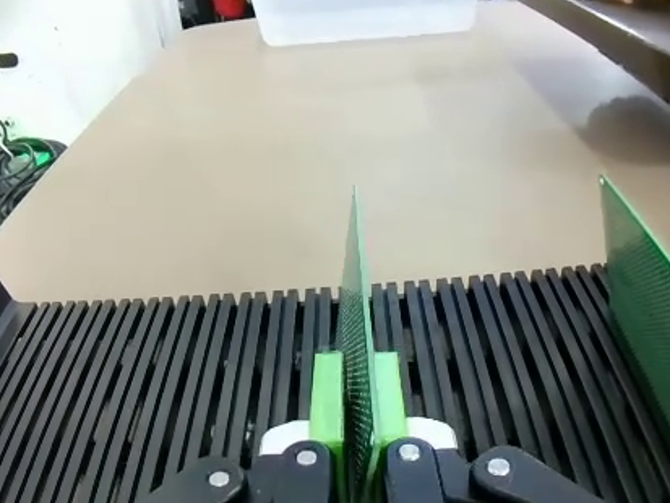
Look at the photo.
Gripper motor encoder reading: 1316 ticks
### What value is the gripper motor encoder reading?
The gripper motor encoder reads 1316 ticks.

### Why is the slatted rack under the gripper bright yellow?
The slatted rack isn't yellow; it is black.

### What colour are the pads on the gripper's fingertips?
The fingertip pads are bright green.

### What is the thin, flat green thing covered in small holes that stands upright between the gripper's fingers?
It looks like a perforated circuit board.

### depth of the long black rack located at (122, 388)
23 centimetres

